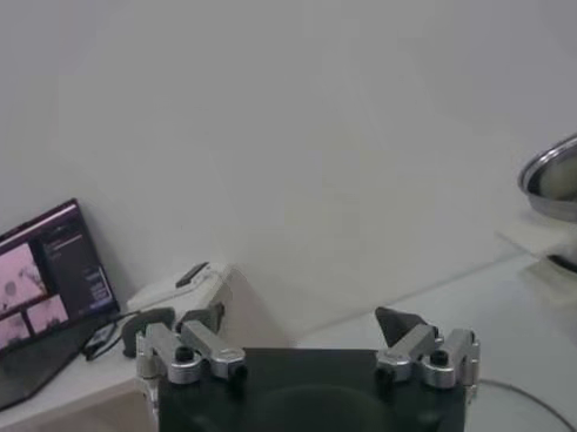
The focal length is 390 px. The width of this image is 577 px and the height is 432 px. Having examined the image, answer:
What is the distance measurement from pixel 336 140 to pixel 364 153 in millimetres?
56

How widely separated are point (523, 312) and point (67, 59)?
898 mm

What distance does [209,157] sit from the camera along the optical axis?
737 millimetres

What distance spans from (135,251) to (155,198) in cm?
12.6

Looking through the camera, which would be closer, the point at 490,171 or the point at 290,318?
the point at 490,171

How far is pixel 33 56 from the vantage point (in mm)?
739

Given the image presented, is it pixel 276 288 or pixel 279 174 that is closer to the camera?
pixel 279 174

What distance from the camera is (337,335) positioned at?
2.418 ft

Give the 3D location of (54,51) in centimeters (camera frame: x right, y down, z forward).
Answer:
(-44.7, -31.5, 73.1)

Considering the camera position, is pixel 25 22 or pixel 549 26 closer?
pixel 549 26

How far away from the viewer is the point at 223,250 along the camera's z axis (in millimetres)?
777

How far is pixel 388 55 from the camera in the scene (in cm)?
65.3

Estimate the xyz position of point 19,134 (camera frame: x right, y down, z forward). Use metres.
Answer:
(-0.550, -0.167, 0.780)

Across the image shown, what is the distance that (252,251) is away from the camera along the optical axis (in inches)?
30.31

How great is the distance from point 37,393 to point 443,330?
624 millimetres

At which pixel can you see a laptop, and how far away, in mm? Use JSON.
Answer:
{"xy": [32, 276], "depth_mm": 821}

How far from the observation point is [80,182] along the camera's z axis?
78.6 centimetres

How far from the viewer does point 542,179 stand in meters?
0.451
